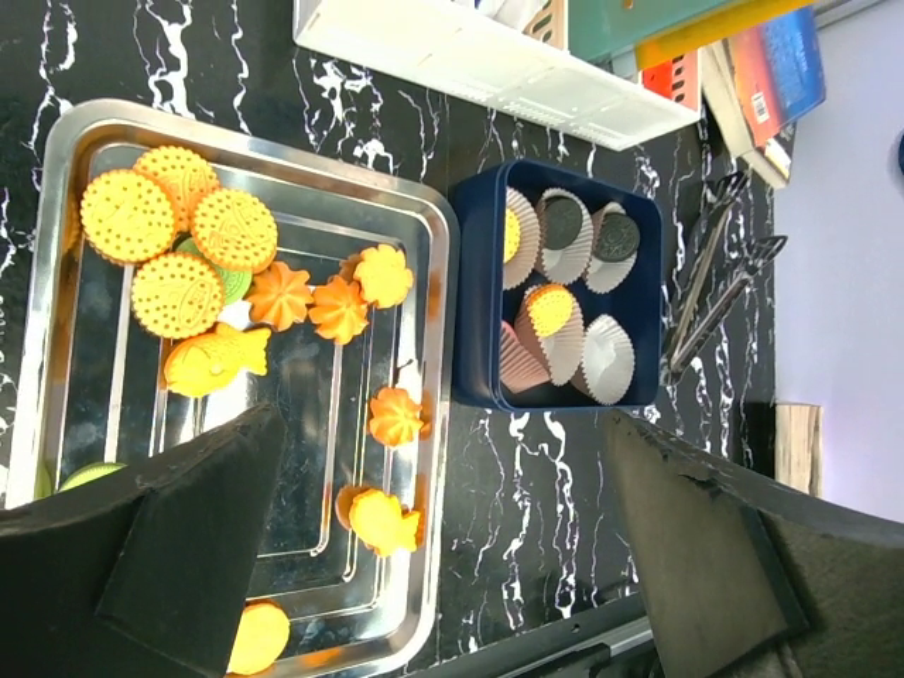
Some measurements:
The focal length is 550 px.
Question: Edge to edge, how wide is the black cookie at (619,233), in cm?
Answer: Approx. 3.8 cm

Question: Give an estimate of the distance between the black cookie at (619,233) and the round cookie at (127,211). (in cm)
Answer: Approx. 38.5 cm

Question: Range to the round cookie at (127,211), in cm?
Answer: Approx. 29.0 cm

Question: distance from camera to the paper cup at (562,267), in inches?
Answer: Approx. 18.6 in

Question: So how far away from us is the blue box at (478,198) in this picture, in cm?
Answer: Approx. 41.0 cm

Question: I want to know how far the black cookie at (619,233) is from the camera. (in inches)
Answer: Approx. 19.6 in

